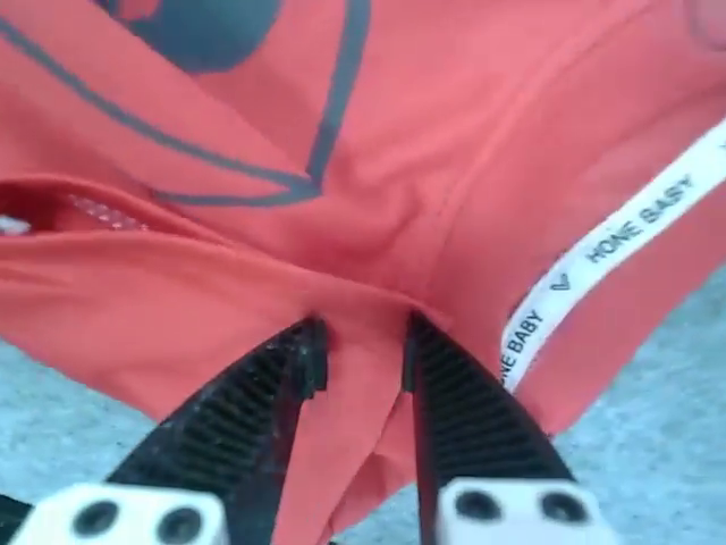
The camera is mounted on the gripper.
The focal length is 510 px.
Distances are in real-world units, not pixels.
As the crow flies, the spot at pixel (646, 501) to the spot at pixel (74, 402) is 184 mm.
Going straight from the spot at pixel (449, 470) to the spot at pixel (340, 518) covers 90 mm.
The distance from the camera to the spot at pixel (74, 402) is 157 mm.
Looking through the camera, the spot at pixel (646, 501) is about 168 mm away.
The photo places the spot at pixel (648, 521) at a depth of 174 mm.
Looking at the spot at pixel (340, 518) and the spot at pixel (47, 193), the one further back is the spot at pixel (340, 518).
The camera is separated from the spot at pixel (449, 470) by 84 mm.
